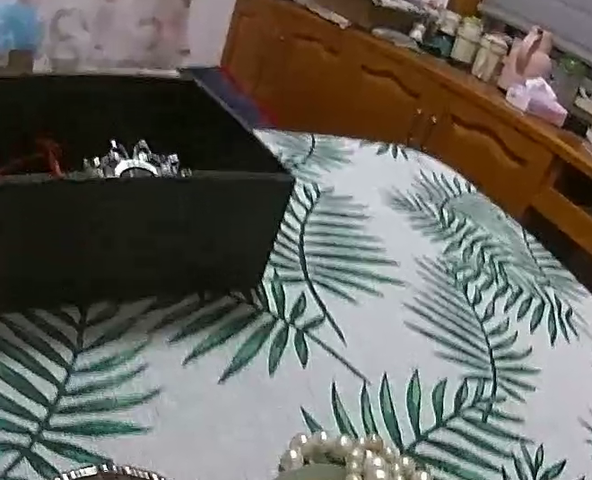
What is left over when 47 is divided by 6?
Dividing 47 by 6 leaves a remainder of 5.
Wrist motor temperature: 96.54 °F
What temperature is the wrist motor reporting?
The wrist motor is reporting 96.54 °F.
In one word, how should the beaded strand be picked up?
Gently
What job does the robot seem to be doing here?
It seems to be sorting jewellery into or out of a box.
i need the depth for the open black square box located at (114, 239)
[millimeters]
about 190 mm
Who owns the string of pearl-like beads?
Can't tell from the photo.
